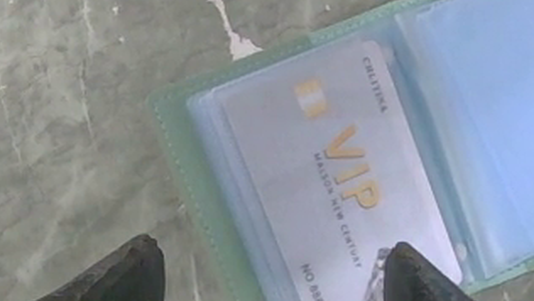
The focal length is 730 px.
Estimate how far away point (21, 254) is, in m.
0.225
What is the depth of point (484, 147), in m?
0.245
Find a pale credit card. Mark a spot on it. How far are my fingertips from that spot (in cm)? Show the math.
Where the fingertips would meet: at (272, 254), depth ~ 14.9 cm
Pale credit card: at (316, 120), depth ~ 22.7 cm
Forward = object depth - fingertip depth = 22.7 - 14.9 = 7.8 cm
Right of the fingertips ~ 1.1 cm
Down from the fingertips ~ -3.2 cm
Straight-line distance = sqrt(forward**2 + right**2 + down**2) = sqrt(7.8**2 + 1.1**2 + (-3.2)**2) = 8.5 cm
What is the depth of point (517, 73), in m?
0.247
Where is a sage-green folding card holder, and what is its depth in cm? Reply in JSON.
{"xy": [431, 125], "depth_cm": 24.1}
